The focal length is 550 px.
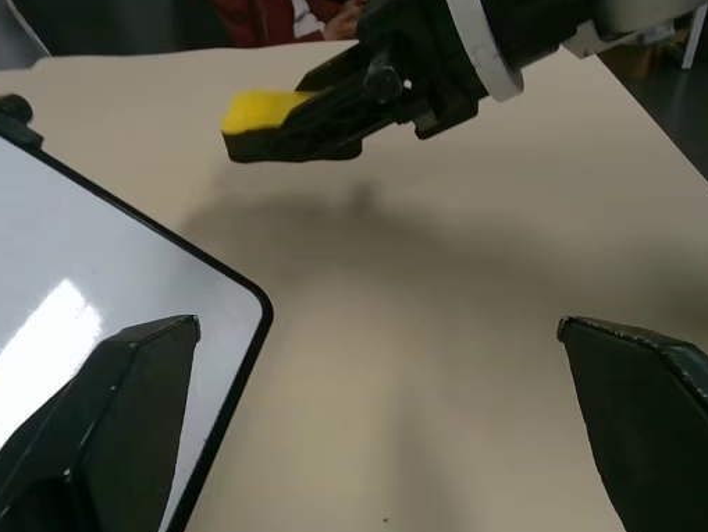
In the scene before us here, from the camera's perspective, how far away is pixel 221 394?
18.7 cm

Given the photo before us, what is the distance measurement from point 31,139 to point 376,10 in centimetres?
13.8

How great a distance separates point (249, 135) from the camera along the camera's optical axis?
0.25 m

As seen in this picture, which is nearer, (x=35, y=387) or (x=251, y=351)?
(x=35, y=387)

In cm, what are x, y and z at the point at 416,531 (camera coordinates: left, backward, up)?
(-1.7, -15.1, -7.5)

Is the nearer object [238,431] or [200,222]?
[238,431]

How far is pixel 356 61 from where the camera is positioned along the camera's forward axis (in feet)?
0.77

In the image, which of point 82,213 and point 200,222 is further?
point 200,222

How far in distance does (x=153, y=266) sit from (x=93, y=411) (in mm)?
150

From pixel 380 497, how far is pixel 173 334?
9.9 cm

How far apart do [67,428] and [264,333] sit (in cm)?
15.7

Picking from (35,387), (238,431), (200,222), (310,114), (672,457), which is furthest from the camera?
(200,222)

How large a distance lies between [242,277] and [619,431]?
6.68 inches

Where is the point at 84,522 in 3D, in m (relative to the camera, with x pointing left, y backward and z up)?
(0.030, -0.059, -0.029)

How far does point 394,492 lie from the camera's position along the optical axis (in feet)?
0.53

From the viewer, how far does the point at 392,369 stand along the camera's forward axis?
201 millimetres

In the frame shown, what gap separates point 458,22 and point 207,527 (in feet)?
0.59

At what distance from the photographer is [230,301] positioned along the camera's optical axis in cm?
21.7

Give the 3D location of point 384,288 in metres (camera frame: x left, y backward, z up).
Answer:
(-0.013, -0.238, -0.010)

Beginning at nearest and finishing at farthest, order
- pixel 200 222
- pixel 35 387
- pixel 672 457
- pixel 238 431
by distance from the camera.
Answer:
1. pixel 672 457
2. pixel 35 387
3. pixel 238 431
4. pixel 200 222

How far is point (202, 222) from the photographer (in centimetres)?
29.9

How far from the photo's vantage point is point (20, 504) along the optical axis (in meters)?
0.05

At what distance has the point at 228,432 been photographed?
182 mm
